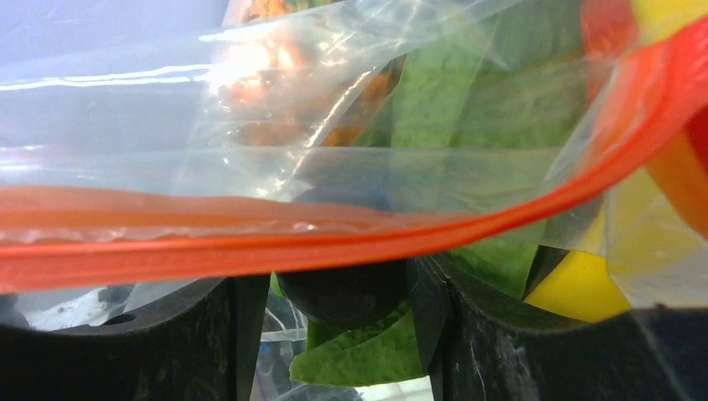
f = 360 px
> Estimate depth: the spot at pixel (528,357).
2.0 inches
> Estimate depth: the spot at pixel (303,293).
5.7 inches
> Estimate depth: the spot at pixel (547,241).
4.6 inches
> Estimate depth: the spot at pixel (354,375).
5.6 inches
> Estimate depth: the spot at pixel (207,289).
3.6 inches
> Estimate depth: the spot at pixel (466,78).
5.4 inches
> In this picture, how far from the camera is the spot at pixel (675,149)?
3.8 inches
